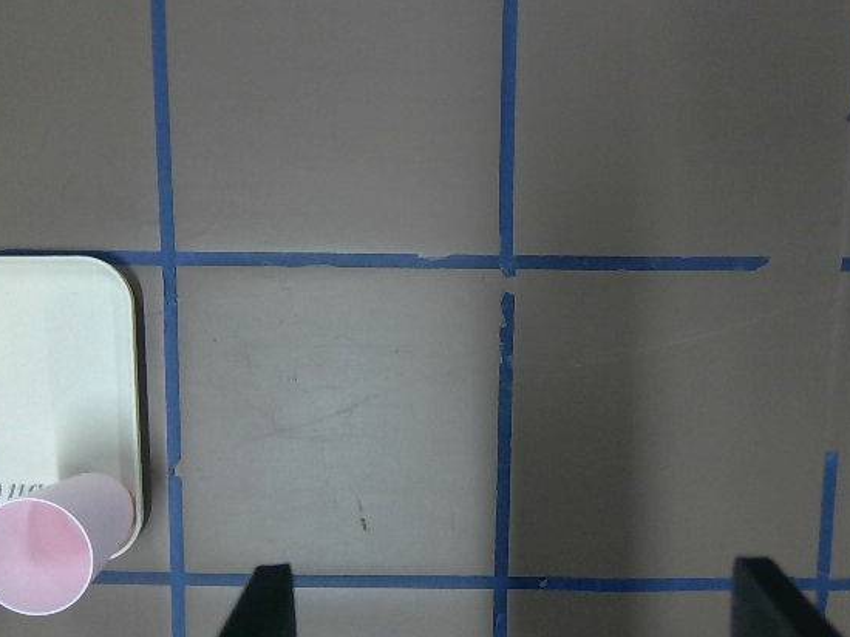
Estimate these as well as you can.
Can you tell me the distance from the gripper's fingers to the cup @ <42, 545>? Answer in inches. Tell me briefly.
17.2 inches.
